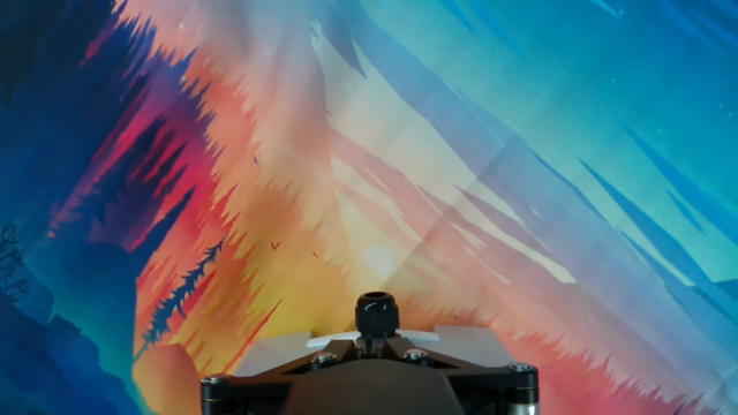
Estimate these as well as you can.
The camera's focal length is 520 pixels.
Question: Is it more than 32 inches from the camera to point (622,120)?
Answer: No.

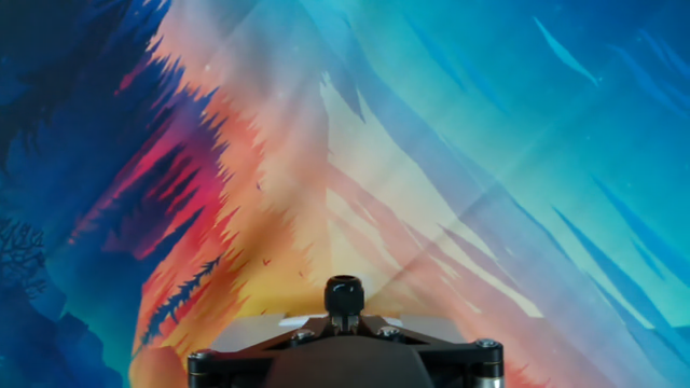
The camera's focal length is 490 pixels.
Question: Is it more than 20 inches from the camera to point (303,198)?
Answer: No.

